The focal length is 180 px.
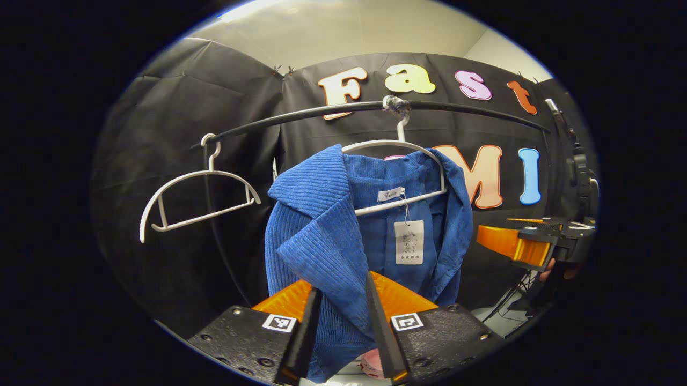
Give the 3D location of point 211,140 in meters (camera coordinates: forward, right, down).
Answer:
(0.262, -0.273, -0.133)

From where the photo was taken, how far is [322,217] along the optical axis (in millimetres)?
126

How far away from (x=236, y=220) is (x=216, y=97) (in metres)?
0.605

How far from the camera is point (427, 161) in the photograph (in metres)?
0.272

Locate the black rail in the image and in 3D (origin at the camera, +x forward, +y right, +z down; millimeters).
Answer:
(322,111), at (242, -32, -155)

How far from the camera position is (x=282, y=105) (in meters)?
0.838

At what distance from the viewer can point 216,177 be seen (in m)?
0.518

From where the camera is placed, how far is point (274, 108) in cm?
77.8

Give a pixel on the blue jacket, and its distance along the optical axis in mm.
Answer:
(322, 235), 123 mm

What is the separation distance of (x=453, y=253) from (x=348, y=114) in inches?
30.73

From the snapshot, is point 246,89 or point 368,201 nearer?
point 368,201

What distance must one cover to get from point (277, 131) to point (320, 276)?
87.0 cm

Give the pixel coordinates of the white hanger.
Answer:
[401, 203]

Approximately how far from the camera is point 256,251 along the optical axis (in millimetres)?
738

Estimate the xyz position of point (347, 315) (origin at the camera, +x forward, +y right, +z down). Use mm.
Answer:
(117, 4, 120)

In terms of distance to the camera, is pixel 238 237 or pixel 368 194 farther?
pixel 238 237

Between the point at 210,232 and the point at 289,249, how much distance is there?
581 millimetres

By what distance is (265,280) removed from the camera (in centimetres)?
76.2

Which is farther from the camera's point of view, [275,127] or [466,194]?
[275,127]

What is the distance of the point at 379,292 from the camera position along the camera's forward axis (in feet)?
0.322
